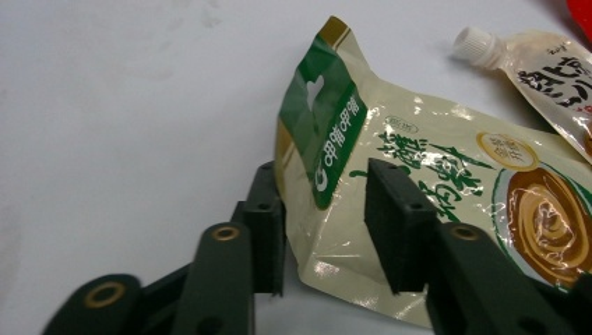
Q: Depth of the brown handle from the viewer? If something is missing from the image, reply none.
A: none
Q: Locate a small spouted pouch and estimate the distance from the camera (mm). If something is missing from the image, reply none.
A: (545, 63), 197 mm
